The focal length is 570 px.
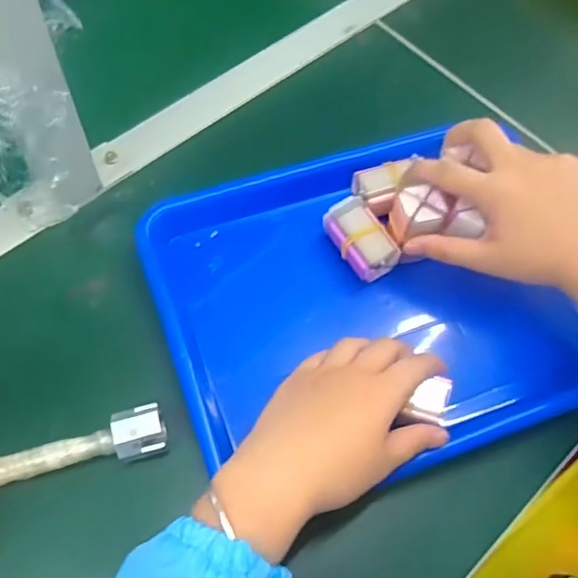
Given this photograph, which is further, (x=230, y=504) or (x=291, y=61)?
(x=291, y=61)

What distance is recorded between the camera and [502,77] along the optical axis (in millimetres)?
661

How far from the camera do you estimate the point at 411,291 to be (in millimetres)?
481

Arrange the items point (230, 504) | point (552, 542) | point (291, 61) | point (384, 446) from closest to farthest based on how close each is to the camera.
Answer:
point (230, 504) < point (384, 446) < point (291, 61) < point (552, 542)

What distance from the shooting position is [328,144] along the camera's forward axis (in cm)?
54.6

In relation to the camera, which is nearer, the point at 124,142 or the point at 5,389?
the point at 5,389

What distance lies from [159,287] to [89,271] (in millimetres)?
74

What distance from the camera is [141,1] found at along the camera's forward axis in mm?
580

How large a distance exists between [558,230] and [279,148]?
0.257 meters

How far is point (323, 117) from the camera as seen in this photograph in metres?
0.556

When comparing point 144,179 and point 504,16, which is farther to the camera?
point 504,16

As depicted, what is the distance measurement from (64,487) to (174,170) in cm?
27.3

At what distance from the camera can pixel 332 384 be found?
1.128 ft

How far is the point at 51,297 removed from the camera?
436 millimetres

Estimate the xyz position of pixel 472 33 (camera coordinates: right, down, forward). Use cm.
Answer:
(19.9, -28.0, 64.1)

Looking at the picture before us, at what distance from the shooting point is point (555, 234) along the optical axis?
397 mm

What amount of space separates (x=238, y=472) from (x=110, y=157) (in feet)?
1.031

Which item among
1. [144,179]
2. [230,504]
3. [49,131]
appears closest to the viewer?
[230,504]

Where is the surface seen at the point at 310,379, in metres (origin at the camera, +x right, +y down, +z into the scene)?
(0.012, 0.056, 0.354)

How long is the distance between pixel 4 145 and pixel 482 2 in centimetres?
52.6

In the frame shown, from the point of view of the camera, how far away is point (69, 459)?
36.2 centimetres

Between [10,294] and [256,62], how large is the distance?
1.059 ft

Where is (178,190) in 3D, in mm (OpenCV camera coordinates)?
(-98, -86, 496)
